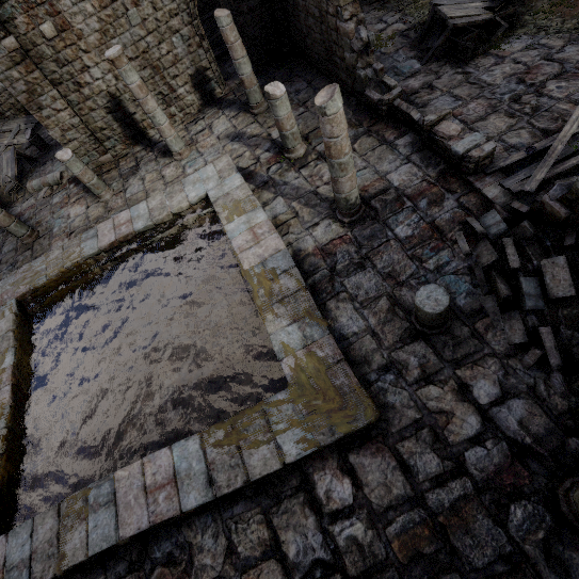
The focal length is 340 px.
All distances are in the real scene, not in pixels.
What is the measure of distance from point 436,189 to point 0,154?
22.8 metres

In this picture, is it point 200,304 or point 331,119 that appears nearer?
point 331,119

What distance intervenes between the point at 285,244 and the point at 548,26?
10.4 meters

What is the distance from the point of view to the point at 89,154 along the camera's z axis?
1390cm

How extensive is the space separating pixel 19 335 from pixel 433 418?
11.9 m

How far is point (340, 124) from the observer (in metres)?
6.66

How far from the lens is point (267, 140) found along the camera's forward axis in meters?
11.8

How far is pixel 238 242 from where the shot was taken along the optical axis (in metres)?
9.26

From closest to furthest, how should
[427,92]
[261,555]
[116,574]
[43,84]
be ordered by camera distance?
[261,555], [116,574], [427,92], [43,84]

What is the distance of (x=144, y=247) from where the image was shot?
1126 centimetres

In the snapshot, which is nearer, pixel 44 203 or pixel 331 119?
pixel 331 119

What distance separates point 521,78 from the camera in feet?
32.1

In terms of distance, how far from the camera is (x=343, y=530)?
5828 millimetres

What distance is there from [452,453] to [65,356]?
10.3 meters

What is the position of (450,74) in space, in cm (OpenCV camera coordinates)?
(500, -674, 1077)

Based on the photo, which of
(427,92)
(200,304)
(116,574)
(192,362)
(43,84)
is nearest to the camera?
(116,574)

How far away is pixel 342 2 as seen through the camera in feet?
30.0

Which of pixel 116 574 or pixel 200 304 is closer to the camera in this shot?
pixel 116 574

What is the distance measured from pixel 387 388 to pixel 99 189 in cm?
1226

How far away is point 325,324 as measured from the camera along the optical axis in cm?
737

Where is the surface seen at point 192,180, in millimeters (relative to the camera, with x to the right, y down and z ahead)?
(-3338, -3730, 11391)

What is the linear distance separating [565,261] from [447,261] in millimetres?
1969

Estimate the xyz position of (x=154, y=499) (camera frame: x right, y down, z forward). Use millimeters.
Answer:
(-2590, 3991, 6474)
